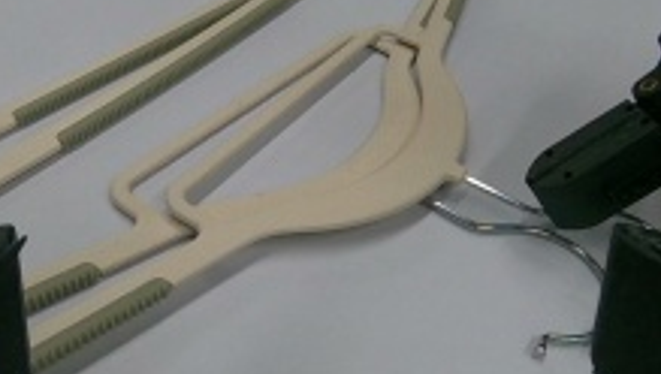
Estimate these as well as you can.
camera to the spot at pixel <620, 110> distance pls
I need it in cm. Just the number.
22.7
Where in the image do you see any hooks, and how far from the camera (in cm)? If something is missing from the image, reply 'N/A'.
<511, 227>, 23.3 centimeters
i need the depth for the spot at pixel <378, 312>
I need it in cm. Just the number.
19.6
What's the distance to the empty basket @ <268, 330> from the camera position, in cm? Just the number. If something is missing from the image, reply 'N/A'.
N/A
